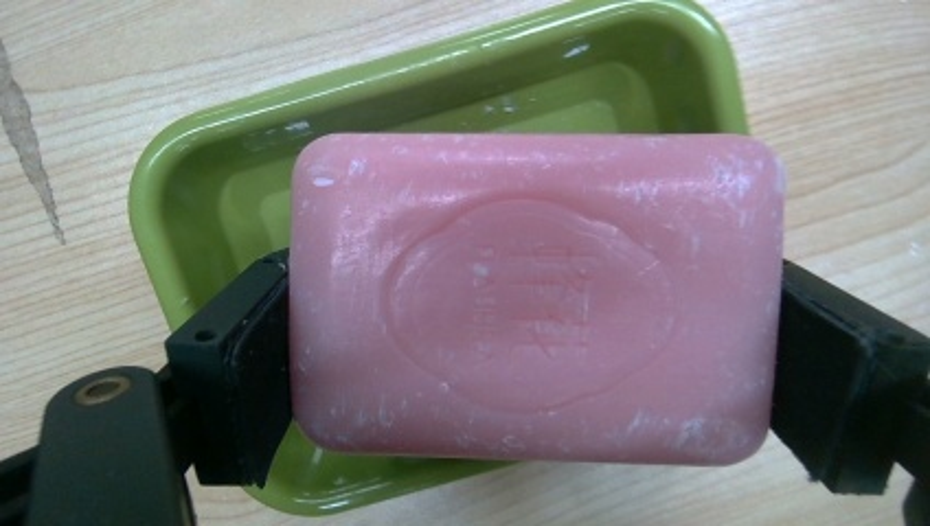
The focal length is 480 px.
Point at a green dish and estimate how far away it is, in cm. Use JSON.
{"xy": [599, 66], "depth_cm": 11.3}
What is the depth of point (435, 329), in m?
0.071
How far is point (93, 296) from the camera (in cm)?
13.6
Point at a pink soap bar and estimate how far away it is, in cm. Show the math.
Location: (538, 272)
Endpoints: (292, 296), (777, 300)
Apparent span = sqrt((777 - 292)^2 + (300 - 296)^2) = 485 px
Real span ≈ 7.4 cm
Distance = focal length * real span / apparent span = 480 * 7.4 / 485 = 7.3 cm
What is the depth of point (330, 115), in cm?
9.7
